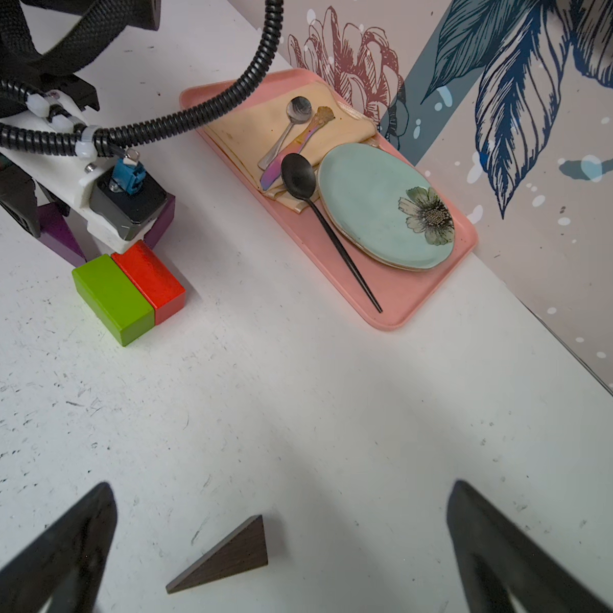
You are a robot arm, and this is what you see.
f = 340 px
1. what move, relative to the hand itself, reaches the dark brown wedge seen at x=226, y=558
Left 36 mm, then down 134 mm, then forward 59 mm.
